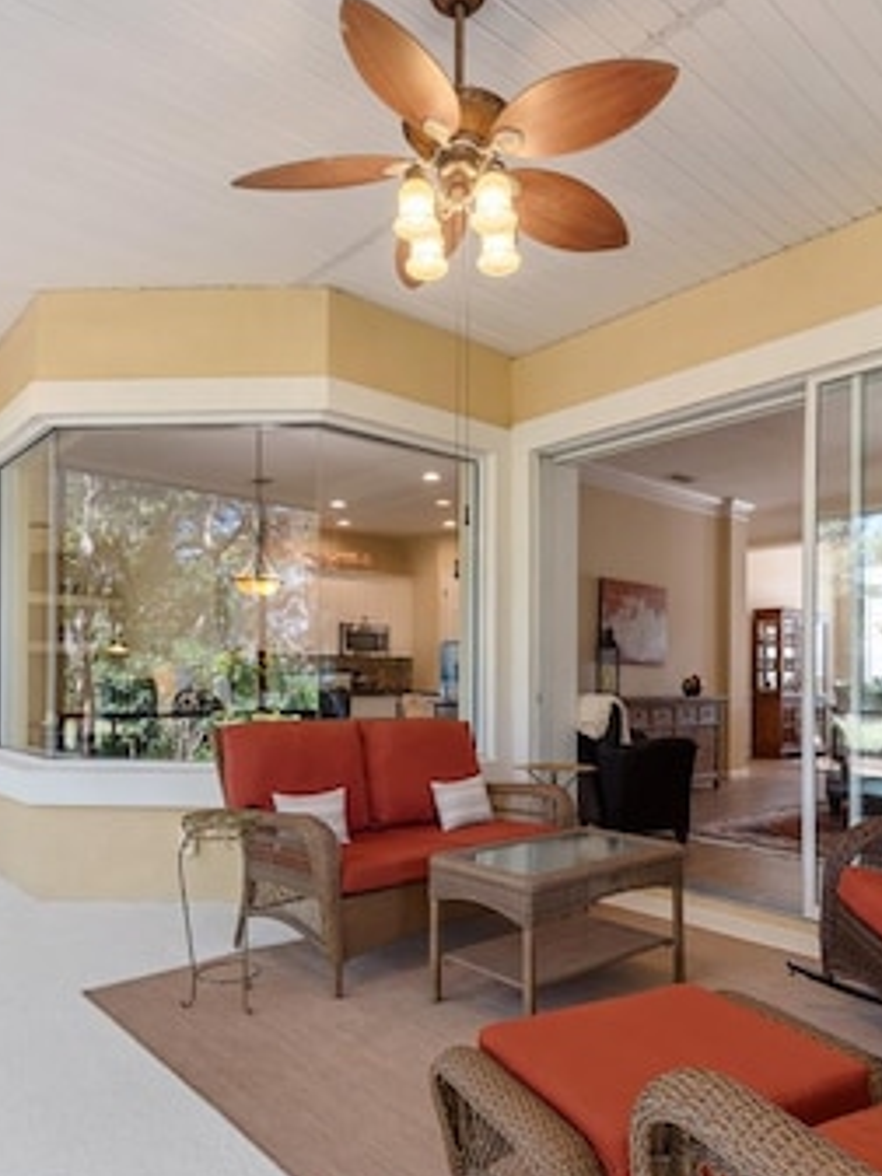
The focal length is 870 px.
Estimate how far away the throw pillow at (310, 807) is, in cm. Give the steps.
Edge pixels: (273, 809), (347, 809)
Real size ≈ 29.1 cm
Size in pixels = 347 − 273 = 74 px
Depth = focal length × real size / size in pixels = 870 × 29.1 / 74 = 342.1 cm
